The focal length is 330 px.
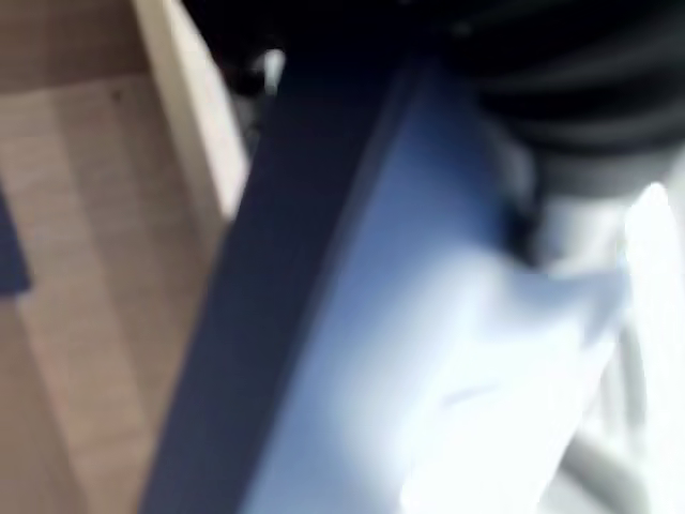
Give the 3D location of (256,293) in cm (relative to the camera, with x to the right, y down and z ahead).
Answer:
(-2.1, 0.4, 7.6)

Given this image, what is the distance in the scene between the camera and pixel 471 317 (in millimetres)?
91

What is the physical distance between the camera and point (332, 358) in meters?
0.07

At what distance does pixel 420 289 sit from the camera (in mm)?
75

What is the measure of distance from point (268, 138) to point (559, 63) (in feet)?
0.18

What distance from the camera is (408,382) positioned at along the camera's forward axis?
88 millimetres

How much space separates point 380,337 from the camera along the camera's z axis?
7.3 cm

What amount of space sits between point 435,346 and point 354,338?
28mm

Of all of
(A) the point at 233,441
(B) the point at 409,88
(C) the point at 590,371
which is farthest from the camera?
(C) the point at 590,371

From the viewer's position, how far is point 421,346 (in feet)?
0.27

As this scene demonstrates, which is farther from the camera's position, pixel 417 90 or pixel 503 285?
pixel 503 285

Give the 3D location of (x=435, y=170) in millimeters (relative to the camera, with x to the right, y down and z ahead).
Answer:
(17, -21, 65)

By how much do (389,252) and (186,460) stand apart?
3.23 inches

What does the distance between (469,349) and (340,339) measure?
0.04m

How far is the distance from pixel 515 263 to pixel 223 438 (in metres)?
0.08

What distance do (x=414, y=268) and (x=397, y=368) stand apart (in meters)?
0.03

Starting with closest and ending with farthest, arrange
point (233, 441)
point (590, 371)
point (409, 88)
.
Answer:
point (409, 88) < point (233, 441) < point (590, 371)

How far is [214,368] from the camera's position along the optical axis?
8.3 centimetres

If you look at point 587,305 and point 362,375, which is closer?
point 362,375

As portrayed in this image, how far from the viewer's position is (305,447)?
0.08 meters

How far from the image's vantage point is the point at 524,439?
122mm

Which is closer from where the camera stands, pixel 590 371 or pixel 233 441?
pixel 233 441

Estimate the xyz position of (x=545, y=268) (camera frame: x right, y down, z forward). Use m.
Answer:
(0.047, -0.002, 0.081)
